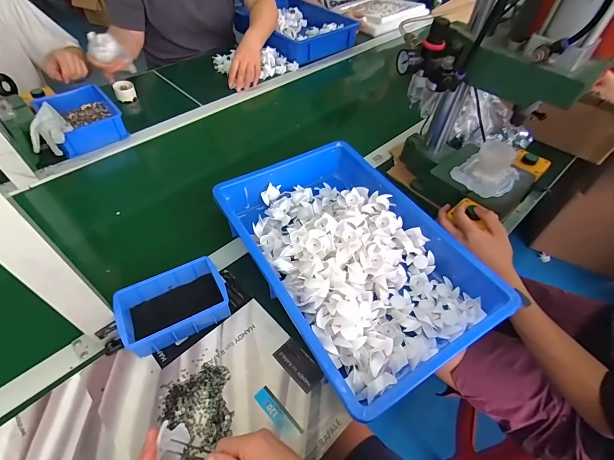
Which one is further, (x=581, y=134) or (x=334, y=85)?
(x=334, y=85)

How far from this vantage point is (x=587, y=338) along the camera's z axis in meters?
0.589

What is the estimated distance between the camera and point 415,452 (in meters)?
1.075

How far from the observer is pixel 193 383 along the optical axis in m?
0.446

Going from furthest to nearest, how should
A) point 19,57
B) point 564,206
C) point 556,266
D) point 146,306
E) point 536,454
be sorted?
point 556,266 > point 564,206 > point 19,57 > point 536,454 > point 146,306

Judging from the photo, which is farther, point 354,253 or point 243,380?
point 354,253

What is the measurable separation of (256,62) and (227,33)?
0.318 m

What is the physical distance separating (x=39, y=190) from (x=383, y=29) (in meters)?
1.192

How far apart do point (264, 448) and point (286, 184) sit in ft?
1.449

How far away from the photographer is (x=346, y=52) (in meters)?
1.128

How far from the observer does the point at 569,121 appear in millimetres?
785

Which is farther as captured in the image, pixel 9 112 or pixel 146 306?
pixel 9 112

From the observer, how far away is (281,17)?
117.9 cm

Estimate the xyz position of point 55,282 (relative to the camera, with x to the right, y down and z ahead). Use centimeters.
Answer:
(-27.7, 5.7, 36.0)

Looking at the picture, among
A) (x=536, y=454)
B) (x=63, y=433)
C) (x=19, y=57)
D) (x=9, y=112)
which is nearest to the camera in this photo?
(x=63, y=433)

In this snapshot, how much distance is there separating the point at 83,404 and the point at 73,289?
0.167 m

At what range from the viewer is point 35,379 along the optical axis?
449mm

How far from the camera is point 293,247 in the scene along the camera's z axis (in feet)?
1.692

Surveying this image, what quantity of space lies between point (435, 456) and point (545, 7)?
1.187 meters

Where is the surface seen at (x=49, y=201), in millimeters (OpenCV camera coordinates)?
(-579, -64, 735)

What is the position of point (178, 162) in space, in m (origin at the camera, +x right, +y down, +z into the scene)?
(-0.417, -0.219, 1.062)

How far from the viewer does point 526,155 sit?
0.685m

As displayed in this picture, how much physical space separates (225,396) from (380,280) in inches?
10.86
